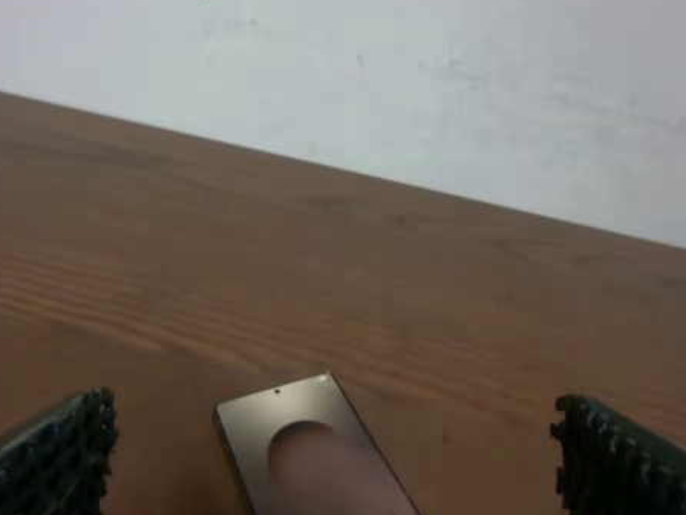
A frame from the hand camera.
fingertip approach offset of the phone: 109 millimeters
L/R of the phone w.r.t. gripper: left
